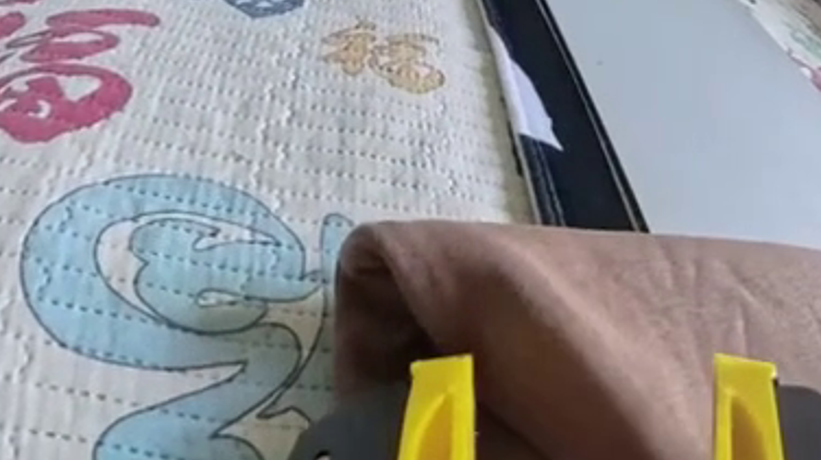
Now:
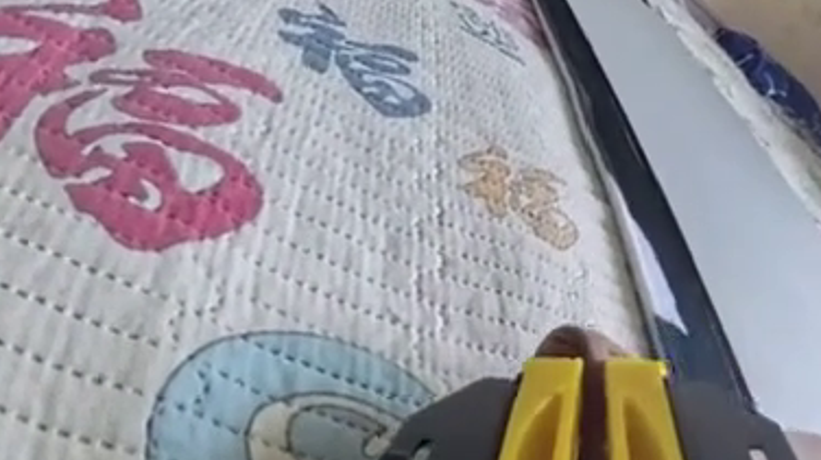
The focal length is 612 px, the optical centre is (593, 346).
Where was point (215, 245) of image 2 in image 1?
[88, 130]
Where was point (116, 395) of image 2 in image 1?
[7, 226]
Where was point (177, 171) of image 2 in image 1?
[64, 89]
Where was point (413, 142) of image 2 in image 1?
[280, 32]
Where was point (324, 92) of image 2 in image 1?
[199, 11]
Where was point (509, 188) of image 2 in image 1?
[371, 52]
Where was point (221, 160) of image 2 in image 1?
[100, 75]
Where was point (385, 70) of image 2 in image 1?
out of view
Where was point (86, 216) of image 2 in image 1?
out of view
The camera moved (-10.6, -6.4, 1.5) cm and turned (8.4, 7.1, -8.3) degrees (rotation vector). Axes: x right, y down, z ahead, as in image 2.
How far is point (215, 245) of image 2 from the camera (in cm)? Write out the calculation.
Same point in image 1: (88, 130)
Lens distortion: too large to triangulate
Estimated depth ≈ 17.1 cm
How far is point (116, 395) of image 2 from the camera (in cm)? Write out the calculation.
Same point in image 1: (7, 226)
Lens distortion: too large to triangulate
Estimated depth ≈ 12.1 cm
